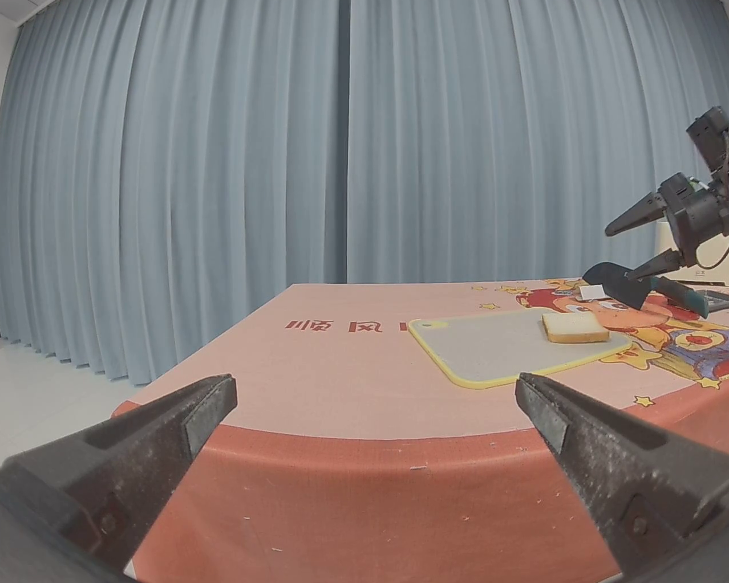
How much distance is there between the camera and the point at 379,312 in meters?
0.511

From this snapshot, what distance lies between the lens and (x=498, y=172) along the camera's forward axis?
1109 millimetres

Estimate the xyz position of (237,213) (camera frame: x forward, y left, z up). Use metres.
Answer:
(1.199, 0.557, 0.327)

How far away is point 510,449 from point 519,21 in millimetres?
1676

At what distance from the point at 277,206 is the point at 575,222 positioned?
131.4cm

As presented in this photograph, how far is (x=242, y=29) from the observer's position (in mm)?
1005

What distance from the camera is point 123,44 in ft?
3.374

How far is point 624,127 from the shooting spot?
1.015m

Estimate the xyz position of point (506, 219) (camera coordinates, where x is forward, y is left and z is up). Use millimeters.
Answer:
(1150, -602, 287)

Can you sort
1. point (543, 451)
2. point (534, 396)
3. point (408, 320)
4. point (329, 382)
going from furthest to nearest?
point (408, 320)
point (329, 382)
point (543, 451)
point (534, 396)

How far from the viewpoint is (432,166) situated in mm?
1124

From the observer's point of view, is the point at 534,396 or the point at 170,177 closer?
the point at 534,396

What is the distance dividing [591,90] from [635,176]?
0.485 m

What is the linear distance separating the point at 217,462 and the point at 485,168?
4.162 feet

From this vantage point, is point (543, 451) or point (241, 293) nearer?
point (543, 451)

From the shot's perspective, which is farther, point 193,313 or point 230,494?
point 193,313

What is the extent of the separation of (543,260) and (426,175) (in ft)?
2.115

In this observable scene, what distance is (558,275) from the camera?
3.926 feet

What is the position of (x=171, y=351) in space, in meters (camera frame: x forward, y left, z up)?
(1.383, 0.990, -0.344)

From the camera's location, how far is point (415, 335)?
1.288 feet

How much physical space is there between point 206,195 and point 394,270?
905mm

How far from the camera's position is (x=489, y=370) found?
0.289 metres

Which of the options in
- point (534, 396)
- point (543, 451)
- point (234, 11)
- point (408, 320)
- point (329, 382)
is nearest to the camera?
point (534, 396)
